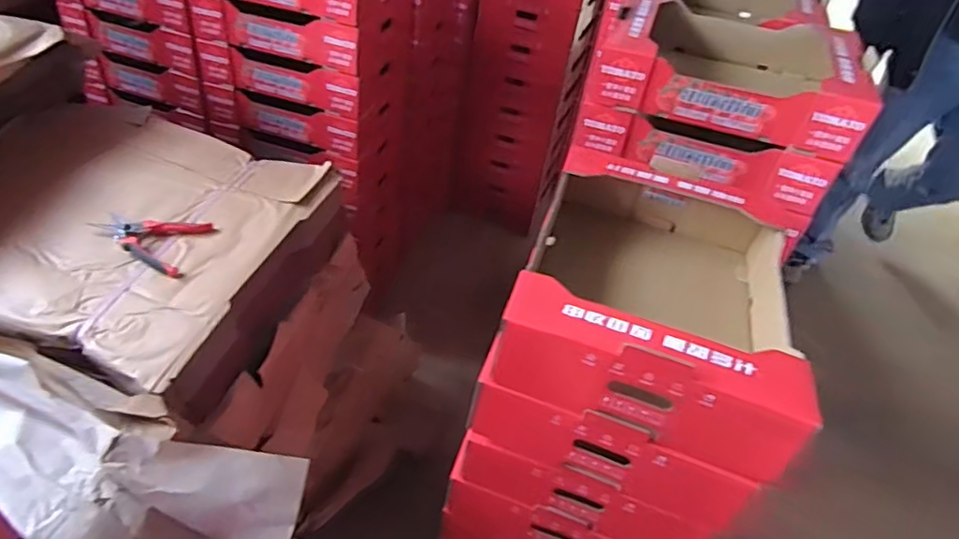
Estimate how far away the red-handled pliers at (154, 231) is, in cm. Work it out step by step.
Opposite edges: (95, 226), (217, 231)
Real size across the view ≈ 19.3 cm
Size in pixels = √((217 - 95)² + (231 - 226)²) = 122 px
Focal length ≈ 590 px
Distance from the camera = focal length × real size / size in pixels = 590 × 19.3 / 122 = 93.3 cm
